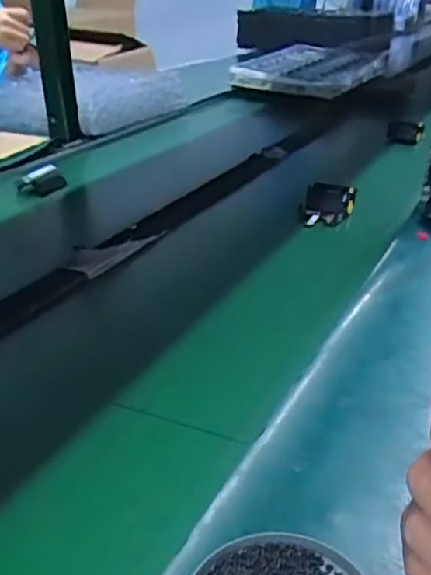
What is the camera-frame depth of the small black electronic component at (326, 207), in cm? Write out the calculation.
Edges: (302, 204), (354, 204)
Physical size across the line of sight ≈ 7.9 cm
Size in pixels = 354 - 302 = 52 px
Focal length ≈ 620 px
Distance from the camera = focal length * physical size / size in pixels = 620 * 7.9 / 52 = 94.2 cm
